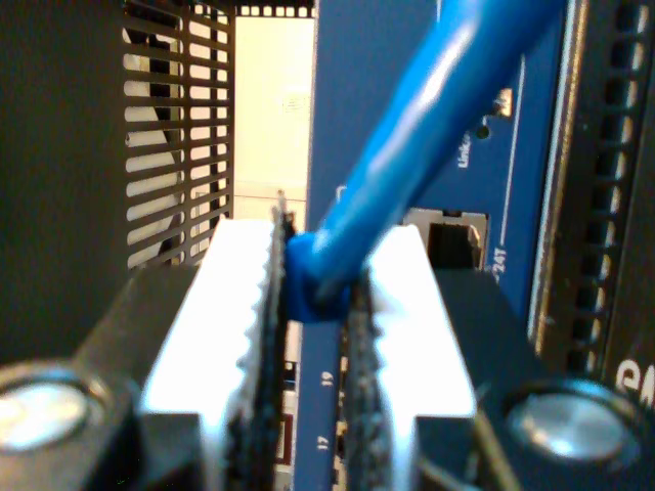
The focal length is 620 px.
Input: If you measured from the camera, would the spot at column 507, row 235 or the spot at column 188, row 167 be closer?
Output: The spot at column 507, row 235.
Input: If you measured from the camera, would the spot at column 99, row 210 or the spot at column 370, row 94 be closer?
Output: The spot at column 370, row 94.
Input: If you measured from the camera, would the spot at column 403, row 324 or the spot at column 415, row 26 be closer?
Output: The spot at column 403, row 324.
Input: does the open port located at column 450, row 244 sit further than 6cm away from the lens
Output: Yes.
Input: Work out how far the spot at column 99, row 210 is from the open port located at column 450, row 244. (Unit: cm)
Output: 28.3cm.
Input: i need the depth for the spot at column 386, row 40
(Unit: cm)
Output: 11.7cm.
